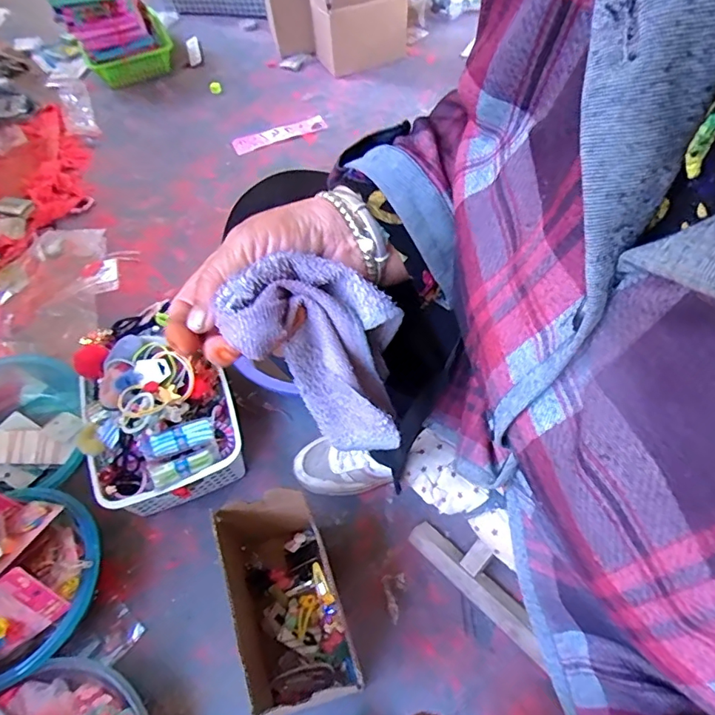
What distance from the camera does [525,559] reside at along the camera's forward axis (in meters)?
0.290

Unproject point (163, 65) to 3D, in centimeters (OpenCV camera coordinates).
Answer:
(-57.3, -86.2, 147.0)

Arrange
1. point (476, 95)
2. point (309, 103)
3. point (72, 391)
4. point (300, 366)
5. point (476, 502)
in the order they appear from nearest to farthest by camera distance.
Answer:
1. point (476, 95)
2. point (300, 366)
3. point (476, 502)
4. point (72, 391)
5. point (309, 103)

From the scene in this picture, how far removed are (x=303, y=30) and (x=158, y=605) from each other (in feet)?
4.739

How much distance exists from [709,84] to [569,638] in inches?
11.42

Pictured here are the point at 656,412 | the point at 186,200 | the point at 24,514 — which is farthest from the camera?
the point at 186,200

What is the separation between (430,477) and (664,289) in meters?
0.341

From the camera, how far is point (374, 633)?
0.614 m

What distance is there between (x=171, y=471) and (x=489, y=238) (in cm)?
53.5

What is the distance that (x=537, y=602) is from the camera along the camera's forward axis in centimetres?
29.3

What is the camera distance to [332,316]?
0.264 m

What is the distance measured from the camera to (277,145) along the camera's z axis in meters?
1.209

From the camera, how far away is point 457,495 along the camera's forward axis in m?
0.438

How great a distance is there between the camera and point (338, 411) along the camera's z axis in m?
0.308

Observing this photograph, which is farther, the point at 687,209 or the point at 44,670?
the point at 44,670

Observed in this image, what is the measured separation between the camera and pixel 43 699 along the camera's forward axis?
51.7 cm

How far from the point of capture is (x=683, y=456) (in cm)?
13.6

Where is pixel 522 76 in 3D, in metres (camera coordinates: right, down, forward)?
(0.069, -0.118, 0.210)

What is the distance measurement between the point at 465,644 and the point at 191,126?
132.2 cm

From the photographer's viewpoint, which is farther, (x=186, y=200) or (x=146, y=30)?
(x=146, y=30)

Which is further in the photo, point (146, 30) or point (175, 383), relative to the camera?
point (146, 30)

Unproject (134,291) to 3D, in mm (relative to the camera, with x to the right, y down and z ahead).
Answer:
(-439, -130, 980)

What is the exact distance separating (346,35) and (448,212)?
50.46 inches
